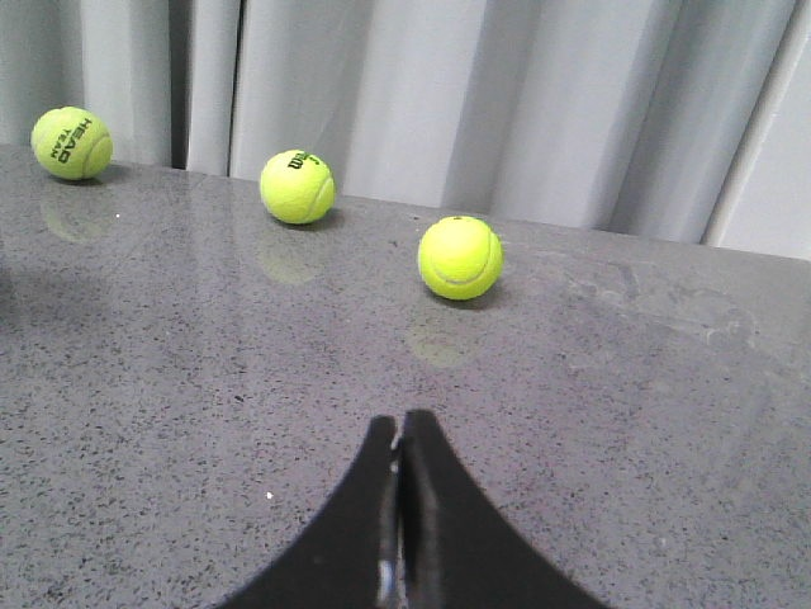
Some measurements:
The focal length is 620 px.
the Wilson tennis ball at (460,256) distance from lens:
47 cm
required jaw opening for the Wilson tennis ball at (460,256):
7 cm
